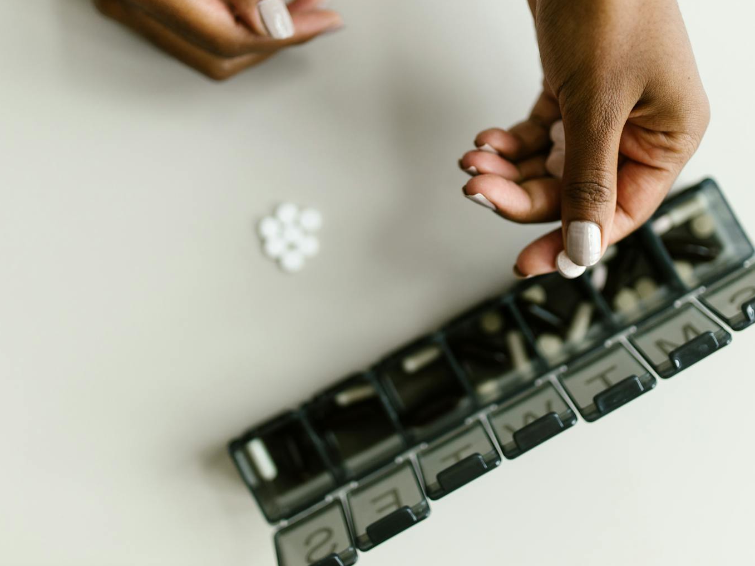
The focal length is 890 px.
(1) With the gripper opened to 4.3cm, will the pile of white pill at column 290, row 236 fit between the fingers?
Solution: yes
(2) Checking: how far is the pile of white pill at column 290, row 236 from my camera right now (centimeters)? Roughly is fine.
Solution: It's 34cm away.
